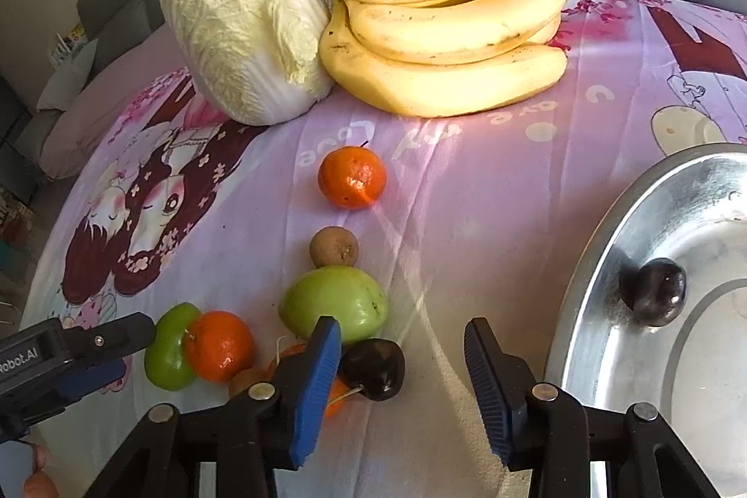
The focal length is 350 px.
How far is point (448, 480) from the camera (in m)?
0.118
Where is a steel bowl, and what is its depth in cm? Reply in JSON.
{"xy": [592, 265], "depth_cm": 11.8}
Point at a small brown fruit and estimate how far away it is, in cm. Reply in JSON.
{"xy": [334, 246], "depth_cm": 17.2}
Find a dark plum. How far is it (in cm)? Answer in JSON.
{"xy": [653, 290], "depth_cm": 11.4}
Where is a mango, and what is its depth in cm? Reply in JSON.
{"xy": [168, 353], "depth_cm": 16.1}
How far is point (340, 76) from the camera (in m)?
0.219
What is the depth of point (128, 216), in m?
0.286
